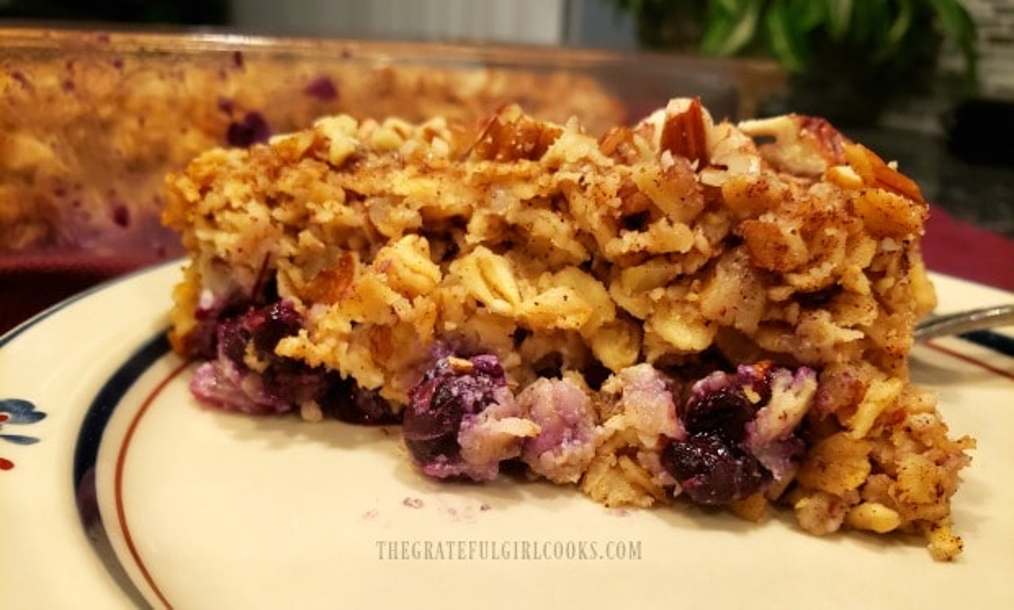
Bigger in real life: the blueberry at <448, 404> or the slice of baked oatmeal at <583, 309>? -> The slice of baked oatmeal
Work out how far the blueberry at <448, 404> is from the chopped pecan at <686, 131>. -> About 1.6 inches
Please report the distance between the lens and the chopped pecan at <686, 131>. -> About 6.7 inches
